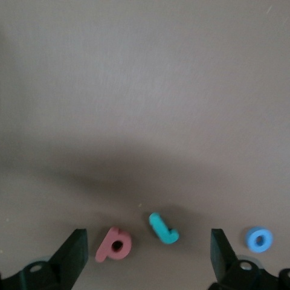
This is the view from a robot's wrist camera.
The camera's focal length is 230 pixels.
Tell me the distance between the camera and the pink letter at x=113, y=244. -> The pink letter at x=113, y=244 sits about 21.9 cm away.
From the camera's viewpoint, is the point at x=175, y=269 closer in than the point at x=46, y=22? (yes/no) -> no
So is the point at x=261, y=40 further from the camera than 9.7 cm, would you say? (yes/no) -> yes
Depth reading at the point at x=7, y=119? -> Looks like 20.0 cm.
